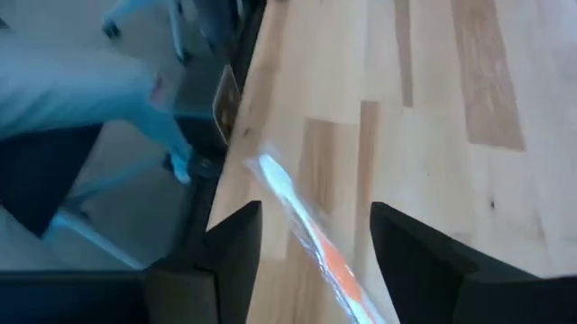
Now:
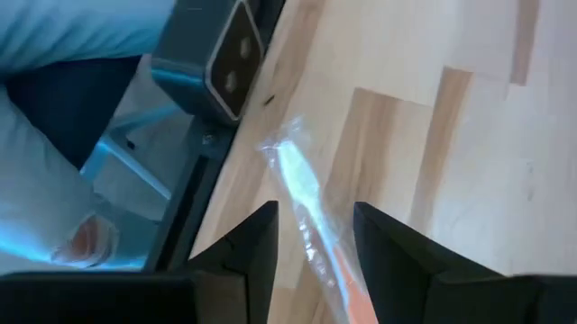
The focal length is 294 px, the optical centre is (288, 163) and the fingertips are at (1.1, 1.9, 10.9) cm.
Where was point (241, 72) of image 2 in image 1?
[228, 112]
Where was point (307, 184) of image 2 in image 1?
[285, 181]
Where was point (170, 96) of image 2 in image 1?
[181, 132]
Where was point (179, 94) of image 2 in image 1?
[188, 130]
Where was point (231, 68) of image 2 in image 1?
[224, 108]
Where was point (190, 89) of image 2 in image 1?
[202, 121]
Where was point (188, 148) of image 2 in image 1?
[189, 175]
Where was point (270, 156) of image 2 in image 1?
[254, 165]
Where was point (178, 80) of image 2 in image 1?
[193, 116]
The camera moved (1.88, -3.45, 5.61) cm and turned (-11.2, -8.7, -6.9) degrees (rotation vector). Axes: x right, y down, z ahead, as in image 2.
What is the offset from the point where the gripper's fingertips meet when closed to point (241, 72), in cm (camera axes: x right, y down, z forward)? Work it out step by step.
Match in image 1: (228, 112)
Lens distortion: small
With the camera's turn undone = (228, 112) rotated by (11.2, 8.7, 6.9) degrees = (282, 47)
Disparity in x = 282 − 241 = 41 px
Pixels from centre = 282 − 288 = -6 px
Depth = (focal length × move right − pixels from centre × move ahead) ÷ disparity = (294 × 1.88 − (-6) × 5.61) ÷ 41 = (552.72 − (-33.66)) ÷ 41 = 586.38 ÷ 41 = 14.3 cm
Right of the camera = (x − centre x) × depth ÷ focal length = (241 − 288) × 14.3 ÷ 294 = -2.3 cm
Down from the camera = (y − centre y) × depth ÷ focal length = (72 − 163) × 14.3 ÷ 294 = -4.4 cm
From the fingertips = (right, down, depth) − fingertips = (-2.3, -4.4, 14.3) − (1.1, 1.9, 10.9) = (-3.4, -6.3, 3.4) cm
Is that point where the fingertips would close? no
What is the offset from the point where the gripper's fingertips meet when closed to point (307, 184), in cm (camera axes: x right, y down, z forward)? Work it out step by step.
Match in image 1: (285, 181)
Lens distortion: small
With the camera's turn undone = (285, 181) rotated by (11.2, 8.7, 6.9) degrees = (331, 125)
Disparity in y = 125 − 184 = -59 px
Pixels from centre = 125 − 163 = -38 px
Depth = (focal length × move down − pixels from centre × move ahead) ÷ disparity = (294 × (-3.45) − (-38) × 5.61) ÷ (-59) = (-1014.3 − (-213.18)) ÷ (-59) = -801.12 ÷ (-59) = 13.6 cm
Right of the camera = (x − centre x) × depth ÷ focal length = (307 − 288) × 13.6 ÷ 294 = 0.9 cm
Down from the camera = (y − centre y) × depth ÷ focal length = (184 − 163) × 13.6 ÷ 294 = 1.0 cm
From the fingertips = (right, down, depth) − fingertips = (0.9, 1.0, 13.6) − (1.1, 1.9, 10.9) = (-0.2, -0.9, 2.7) cm
Is that point where the fingertips would close? no
